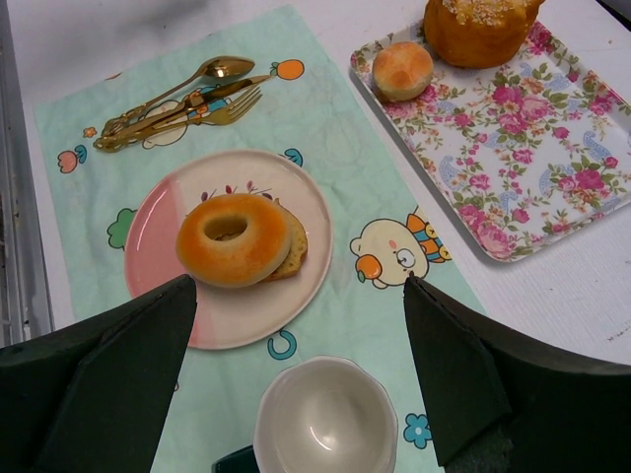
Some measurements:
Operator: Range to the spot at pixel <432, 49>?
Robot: 450 mm.
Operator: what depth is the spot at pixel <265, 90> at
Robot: 457 mm.
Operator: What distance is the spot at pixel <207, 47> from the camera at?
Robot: 496 mm.
